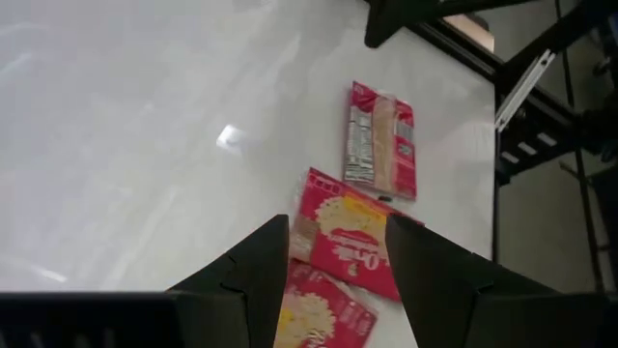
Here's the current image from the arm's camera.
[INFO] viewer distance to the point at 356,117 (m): 0.424
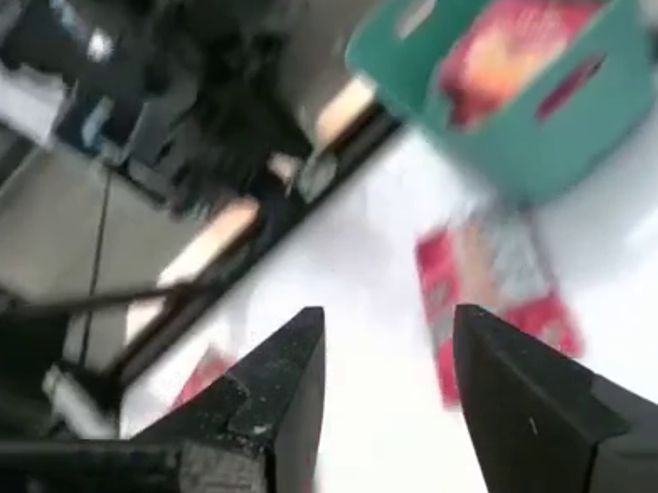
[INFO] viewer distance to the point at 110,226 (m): 3.672
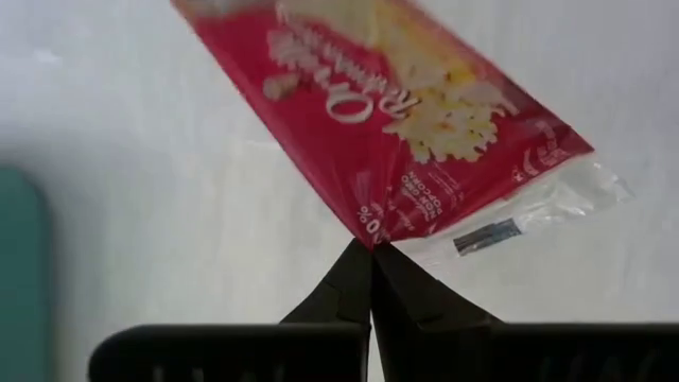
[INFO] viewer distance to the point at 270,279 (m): 0.219
